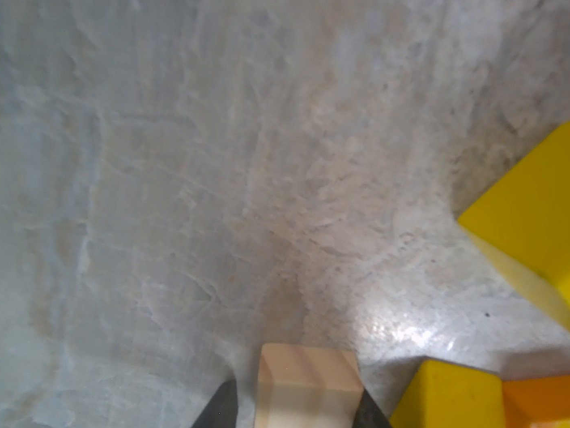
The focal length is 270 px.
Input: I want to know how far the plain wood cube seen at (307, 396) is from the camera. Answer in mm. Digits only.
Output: 74
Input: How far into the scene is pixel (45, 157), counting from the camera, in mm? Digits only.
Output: 70
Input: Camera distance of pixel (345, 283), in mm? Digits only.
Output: 78
